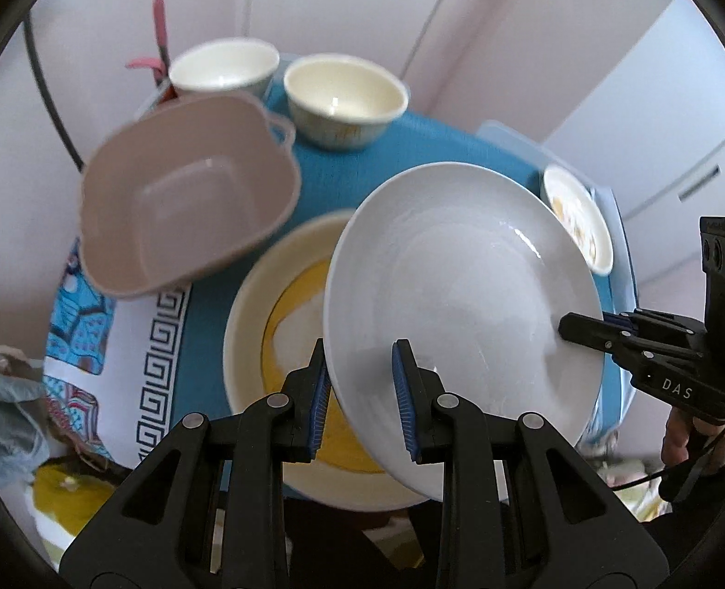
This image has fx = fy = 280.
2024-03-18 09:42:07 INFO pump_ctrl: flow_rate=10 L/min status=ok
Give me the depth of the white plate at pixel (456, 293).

6.7 in

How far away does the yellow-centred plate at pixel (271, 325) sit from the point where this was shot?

8.5 in

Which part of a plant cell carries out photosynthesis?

Photosynthesis takes place in the chloroplasts.

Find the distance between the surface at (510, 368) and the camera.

6.5 in

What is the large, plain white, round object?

It is a plate.

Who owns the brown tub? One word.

Unknown

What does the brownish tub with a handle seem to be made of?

It seems to be made of plastic.

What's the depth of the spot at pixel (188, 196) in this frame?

9.0 in

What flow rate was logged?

The logged flow rate was 10 L/min.

